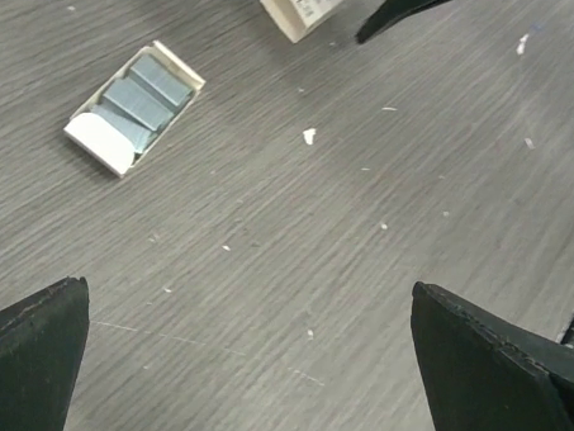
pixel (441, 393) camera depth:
125 millimetres
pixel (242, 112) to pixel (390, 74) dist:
113 millimetres
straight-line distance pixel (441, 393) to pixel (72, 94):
192 millimetres
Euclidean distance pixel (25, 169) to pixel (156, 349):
89 millimetres
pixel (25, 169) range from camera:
214 millimetres
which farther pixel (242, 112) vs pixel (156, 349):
Pixel (242, 112)
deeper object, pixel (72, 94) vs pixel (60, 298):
Pixel (72, 94)
